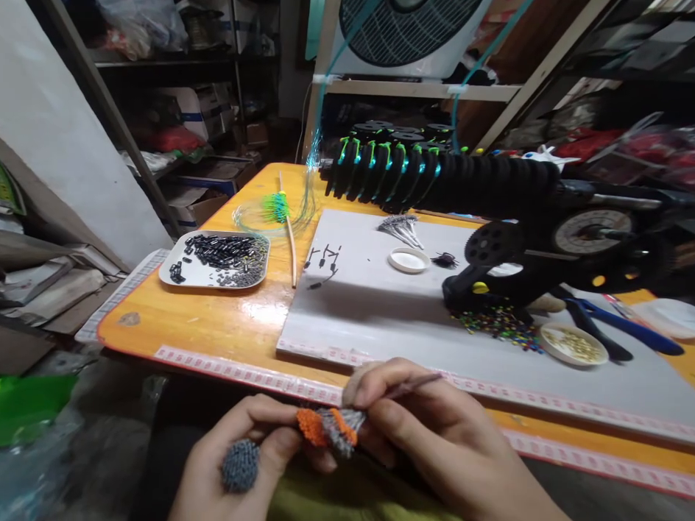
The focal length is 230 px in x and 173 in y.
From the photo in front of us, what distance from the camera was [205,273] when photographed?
0.912ft

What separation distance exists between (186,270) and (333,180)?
24.2cm

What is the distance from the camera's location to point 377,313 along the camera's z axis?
28.8cm

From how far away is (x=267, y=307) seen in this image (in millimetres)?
268

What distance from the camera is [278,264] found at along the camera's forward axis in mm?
328

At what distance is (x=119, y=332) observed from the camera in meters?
0.195

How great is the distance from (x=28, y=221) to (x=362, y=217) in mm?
917

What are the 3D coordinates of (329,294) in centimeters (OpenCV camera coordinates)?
(-2.2, 5.3, 29.0)

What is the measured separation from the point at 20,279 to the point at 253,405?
0.851 metres

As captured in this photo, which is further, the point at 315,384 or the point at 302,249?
the point at 302,249

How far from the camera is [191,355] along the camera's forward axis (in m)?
0.203

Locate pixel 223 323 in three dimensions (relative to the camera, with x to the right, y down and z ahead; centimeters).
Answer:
(-13.5, 9.4, 23.6)

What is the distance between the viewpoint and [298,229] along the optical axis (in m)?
0.404

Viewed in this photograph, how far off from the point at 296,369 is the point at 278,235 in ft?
0.837

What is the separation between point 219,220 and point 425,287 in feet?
1.130

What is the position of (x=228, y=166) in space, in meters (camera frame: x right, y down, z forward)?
(-0.673, -0.728, 1.212)

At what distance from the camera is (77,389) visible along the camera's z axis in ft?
1.780

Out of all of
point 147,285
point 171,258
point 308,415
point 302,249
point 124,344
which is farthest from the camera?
point 302,249

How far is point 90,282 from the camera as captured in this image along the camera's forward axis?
605 mm

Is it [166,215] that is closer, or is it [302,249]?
[302,249]

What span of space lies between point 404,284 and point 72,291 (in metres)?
0.987

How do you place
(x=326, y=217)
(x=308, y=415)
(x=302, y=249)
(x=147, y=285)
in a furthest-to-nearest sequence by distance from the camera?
1. (x=326, y=217)
2. (x=302, y=249)
3. (x=147, y=285)
4. (x=308, y=415)

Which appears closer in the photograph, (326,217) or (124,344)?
(124,344)
